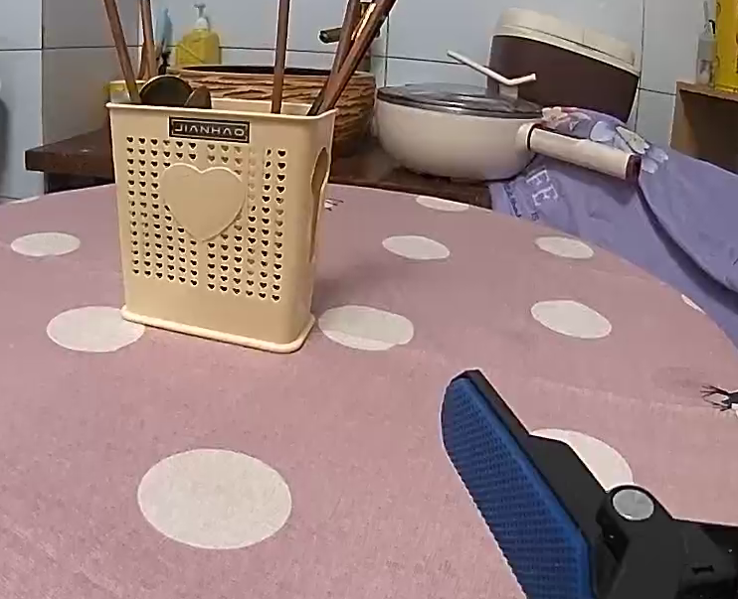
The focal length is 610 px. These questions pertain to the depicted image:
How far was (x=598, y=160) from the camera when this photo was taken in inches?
32.08

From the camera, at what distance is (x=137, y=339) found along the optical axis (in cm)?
39.0

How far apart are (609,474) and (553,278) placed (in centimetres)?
29.5

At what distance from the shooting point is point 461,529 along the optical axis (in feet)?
0.874

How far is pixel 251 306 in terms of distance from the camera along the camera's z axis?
39.4cm

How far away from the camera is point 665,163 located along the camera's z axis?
83.8cm

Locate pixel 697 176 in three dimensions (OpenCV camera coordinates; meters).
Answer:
(0.516, -0.158, 0.828)

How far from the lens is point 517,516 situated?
9.5 centimetres

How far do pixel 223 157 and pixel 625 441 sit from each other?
299 millimetres

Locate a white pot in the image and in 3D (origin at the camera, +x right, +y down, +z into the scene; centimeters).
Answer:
(457,131), at (13.7, -24.1, 88.0)

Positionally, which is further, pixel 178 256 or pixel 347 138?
pixel 347 138

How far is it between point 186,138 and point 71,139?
847mm

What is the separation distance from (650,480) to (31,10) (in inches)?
44.89

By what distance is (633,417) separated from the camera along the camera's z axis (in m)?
0.361

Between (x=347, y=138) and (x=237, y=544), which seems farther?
(x=347, y=138)

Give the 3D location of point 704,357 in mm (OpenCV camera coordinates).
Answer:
(277, 56, 444)

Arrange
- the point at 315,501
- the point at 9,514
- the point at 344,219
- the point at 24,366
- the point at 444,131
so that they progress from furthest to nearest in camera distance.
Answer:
the point at 444,131
the point at 344,219
the point at 24,366
the point at 315,501
the point at 9,514

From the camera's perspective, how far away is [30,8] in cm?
88.7
